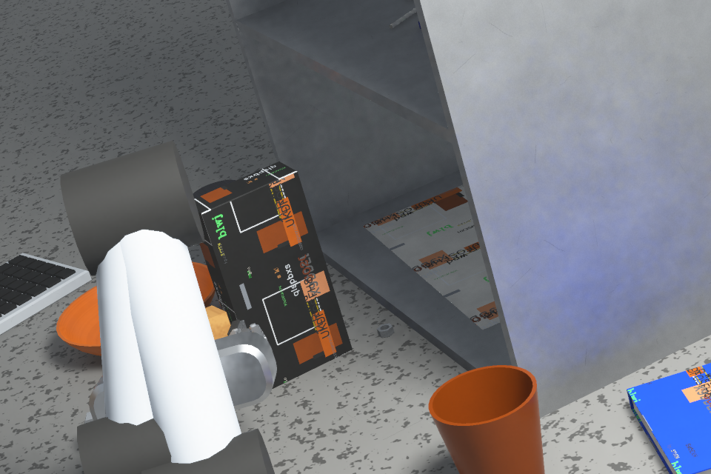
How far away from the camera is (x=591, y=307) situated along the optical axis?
1357 mm

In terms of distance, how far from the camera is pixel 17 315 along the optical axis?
179.5 cm

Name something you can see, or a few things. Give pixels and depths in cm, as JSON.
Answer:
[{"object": "nut", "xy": [385, 330], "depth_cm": 155.4}]

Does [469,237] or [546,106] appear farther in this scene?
[469,237]

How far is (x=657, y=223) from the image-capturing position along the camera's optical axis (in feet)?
4.46

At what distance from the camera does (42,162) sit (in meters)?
2.24

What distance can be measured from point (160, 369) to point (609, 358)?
401mm

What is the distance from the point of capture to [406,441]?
139.0 centimetres

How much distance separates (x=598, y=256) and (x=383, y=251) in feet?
1.25

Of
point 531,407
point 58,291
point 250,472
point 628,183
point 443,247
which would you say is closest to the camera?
point 250,472

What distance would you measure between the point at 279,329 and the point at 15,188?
30.20 inches

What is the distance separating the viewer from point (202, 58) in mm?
2460

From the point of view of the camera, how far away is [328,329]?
1536 mm

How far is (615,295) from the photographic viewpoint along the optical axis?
136.2 cm

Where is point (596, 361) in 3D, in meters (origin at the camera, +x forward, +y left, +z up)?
(1.373, -0.188, -0.097)

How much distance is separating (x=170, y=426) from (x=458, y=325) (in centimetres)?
43.4

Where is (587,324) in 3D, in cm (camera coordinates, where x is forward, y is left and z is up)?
(136.0, -17.9, -6.7)

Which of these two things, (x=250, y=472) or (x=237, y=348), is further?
(x=237, y=348)
